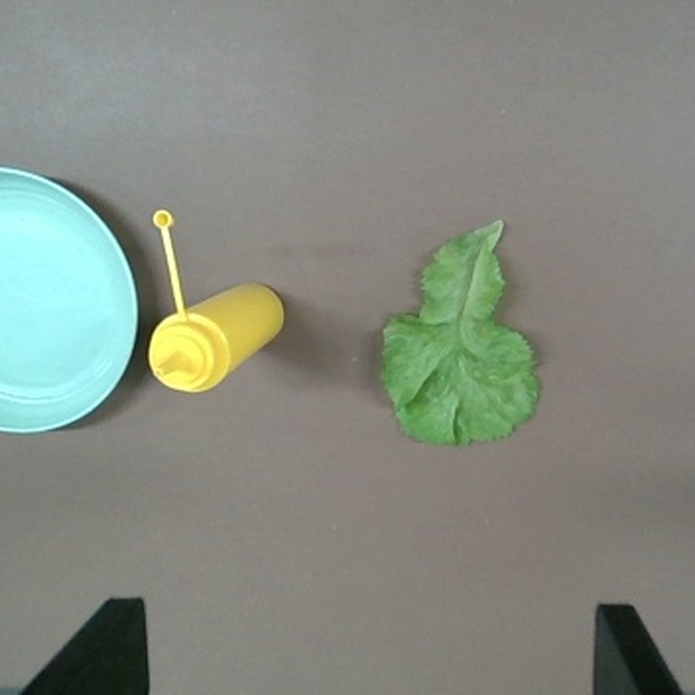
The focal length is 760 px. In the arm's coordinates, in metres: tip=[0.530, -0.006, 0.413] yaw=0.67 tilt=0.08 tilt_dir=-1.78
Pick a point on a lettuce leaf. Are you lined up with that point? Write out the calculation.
Lettuce leaf: at (461, 351)
Going straight down, the gripper lands at: (442, 333)
Offset right in the picture ≈ 0.014 m
Offset up in the picture ≈ -0.014 m
Picture right, in the arm's axes = (cos(yaw), sin(yaw)) = (cos(0.67), sin(0.67)) = (0.784, 0.621)
Picture up, in the arm's axes = (-sin(yaw), cos(yaw)) = (-0.621, 0.784)
Move = offset right × picture right + offset up × picture up = 0.014 × (0.784, 0.621) + (-0.014) × (-0.621, 0.784) = (0.020, -0.002) m
Target = tip + move = (0.530, -0.006) + (0.020, -0.002) = (0.550, -0.008) m
Length of the move = √(0.020² + (-0.002)²) = 0.02010 m
Lined up (within 0.02 m)? 0.02010 ≥ 0.02, so no
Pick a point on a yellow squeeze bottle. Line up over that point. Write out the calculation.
Yellow squeeze bottle: at (219, 337)
Going straight down, the gripper lands at: (442, 333)
Offset right in the picture ≈ -0.124 m
Offset up in the picture ≈ 0.017 m
Picture right, in the arm's axes = (cos(yaw), sin(yaw)) = (cos(0.67), sin(0.67)) = (0.784, 0.621)
Picture up, in the arm's axes = (-sin(yaw), cos(yaw)) = (-0.621, 0.784)
Move = offset right × picture right + offset up × picture up = -0.124 × (0.784, 0.621) + 0.017 × (-0.621, 0.784) = (-0.108, -0.064) m
Target = tip + move = (0.530, -0.006) + (-0.108, -0.064) = (0.422, -0.070) m
Length of the move = √((-0.108)² + (-0.064)²) = 0.126 m
Already lined up (within 0.02 m)? 0.126 ≥ 0.02, so no
